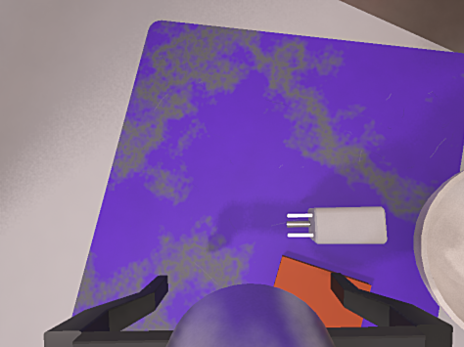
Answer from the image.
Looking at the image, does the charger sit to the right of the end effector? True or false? True.
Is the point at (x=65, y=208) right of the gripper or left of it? Left.
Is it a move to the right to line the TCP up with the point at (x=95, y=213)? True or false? False.
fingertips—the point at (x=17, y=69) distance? Approximately 292 mm.
